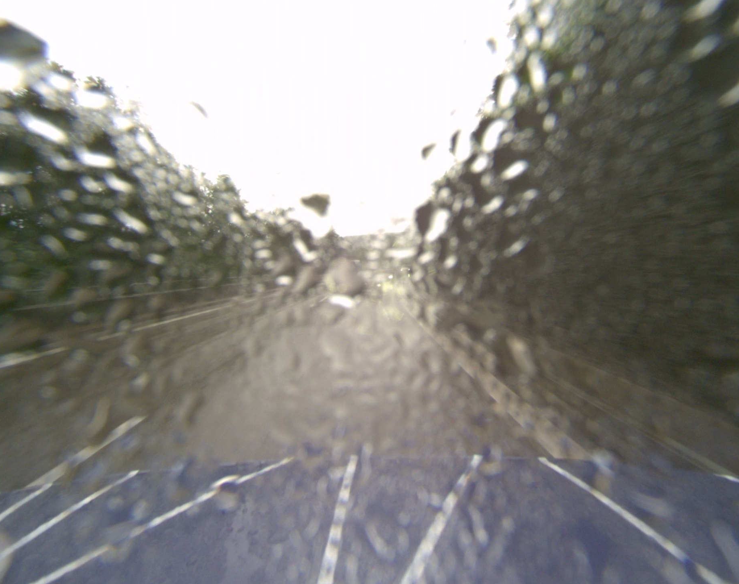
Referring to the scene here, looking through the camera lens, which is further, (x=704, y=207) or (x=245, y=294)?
(x=245, y=294)

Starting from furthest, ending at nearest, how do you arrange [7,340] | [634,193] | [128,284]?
[128,284], [7,340], [634,193]

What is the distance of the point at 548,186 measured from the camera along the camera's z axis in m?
7.51

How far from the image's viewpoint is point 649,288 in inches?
170

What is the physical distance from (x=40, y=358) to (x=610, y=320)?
10.4 meters

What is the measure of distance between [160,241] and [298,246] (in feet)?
96.2

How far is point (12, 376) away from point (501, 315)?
31.3 ft

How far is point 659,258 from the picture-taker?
14.1 feet

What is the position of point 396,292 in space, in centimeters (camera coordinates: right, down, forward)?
(167, 0, 2424)

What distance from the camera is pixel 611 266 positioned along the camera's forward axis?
5.11 m

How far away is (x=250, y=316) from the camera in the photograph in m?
13.9

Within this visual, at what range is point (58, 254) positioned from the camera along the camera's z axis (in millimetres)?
19628

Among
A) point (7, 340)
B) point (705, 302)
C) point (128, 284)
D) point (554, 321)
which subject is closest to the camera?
point (705, 302)

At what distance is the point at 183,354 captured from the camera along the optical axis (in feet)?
25.2

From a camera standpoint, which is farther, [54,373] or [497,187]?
[497,187]

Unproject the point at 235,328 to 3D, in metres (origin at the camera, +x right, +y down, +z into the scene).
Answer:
(-4.04, 1.07, 10.79)

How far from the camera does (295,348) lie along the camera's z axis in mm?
7888

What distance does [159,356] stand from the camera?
744 cm

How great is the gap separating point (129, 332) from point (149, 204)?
1864cm

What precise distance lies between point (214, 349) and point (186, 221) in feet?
84.9

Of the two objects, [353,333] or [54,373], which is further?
[353,333]

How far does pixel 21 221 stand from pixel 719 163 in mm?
33019

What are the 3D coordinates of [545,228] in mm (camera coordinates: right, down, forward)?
(3392, -1239, 7226)
